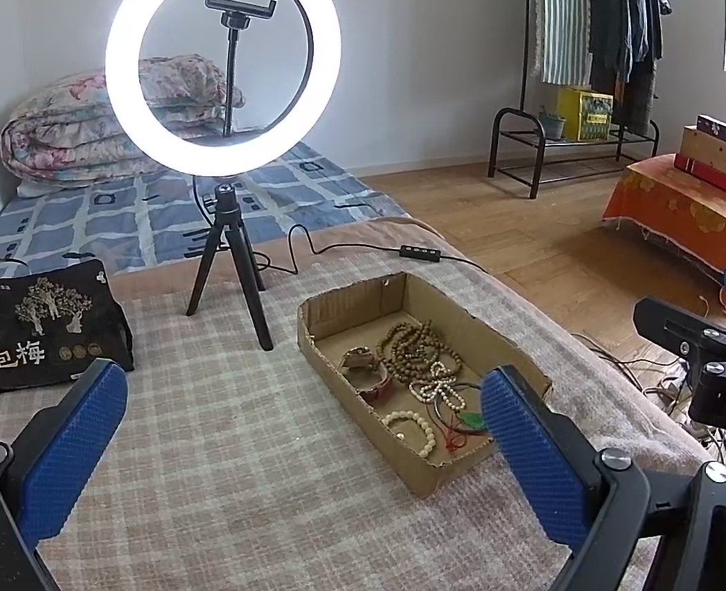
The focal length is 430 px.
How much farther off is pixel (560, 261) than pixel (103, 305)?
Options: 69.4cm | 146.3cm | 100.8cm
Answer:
100.8cm
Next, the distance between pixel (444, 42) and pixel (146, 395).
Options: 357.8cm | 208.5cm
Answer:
208.5cm
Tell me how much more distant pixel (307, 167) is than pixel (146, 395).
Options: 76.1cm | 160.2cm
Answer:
76.1cm
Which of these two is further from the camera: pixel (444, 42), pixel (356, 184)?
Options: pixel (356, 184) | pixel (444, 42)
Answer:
pixel (444, 42)
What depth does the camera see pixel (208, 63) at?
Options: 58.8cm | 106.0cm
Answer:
106.0cm
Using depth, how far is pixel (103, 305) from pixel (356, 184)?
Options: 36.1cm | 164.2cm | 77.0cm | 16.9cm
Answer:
77.0cm
